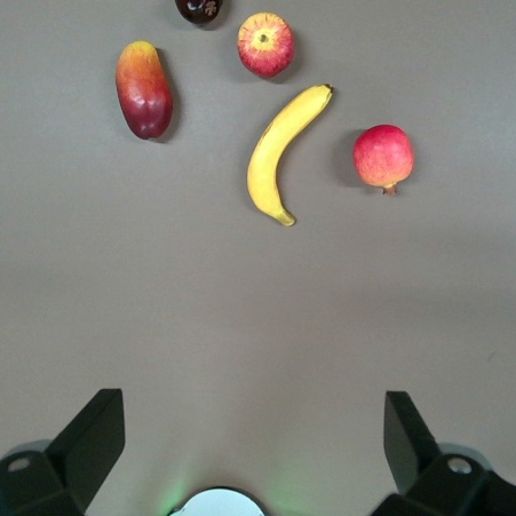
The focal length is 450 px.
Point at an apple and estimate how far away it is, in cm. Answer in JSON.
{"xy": [263, 36], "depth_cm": 52.5}
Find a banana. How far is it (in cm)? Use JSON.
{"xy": [302, 110], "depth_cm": 56.5}
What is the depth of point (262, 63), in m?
0.536
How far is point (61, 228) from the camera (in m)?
0.647
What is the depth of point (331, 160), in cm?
61.0
